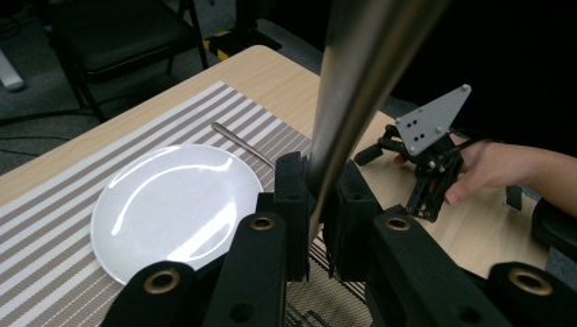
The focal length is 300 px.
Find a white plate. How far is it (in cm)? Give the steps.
Location: (174, 200)
Edge pixels: (91, 227), (260, 191)
Span in the image = √((260 − 91)² + (227 − 191)²) = 173 px
Physical span ≈ 19.7 cm
Distance from the camera = focal length × physical span ÷ span in the image = 300 × 19.7 ÷ 173 = 34.2 cm
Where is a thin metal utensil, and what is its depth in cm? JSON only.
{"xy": [217, 126], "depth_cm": 46.3}
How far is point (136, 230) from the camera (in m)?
0.35
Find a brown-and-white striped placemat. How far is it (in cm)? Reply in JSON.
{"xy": [59, 290], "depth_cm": 30.5}
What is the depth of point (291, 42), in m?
1.60
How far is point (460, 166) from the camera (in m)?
0.35
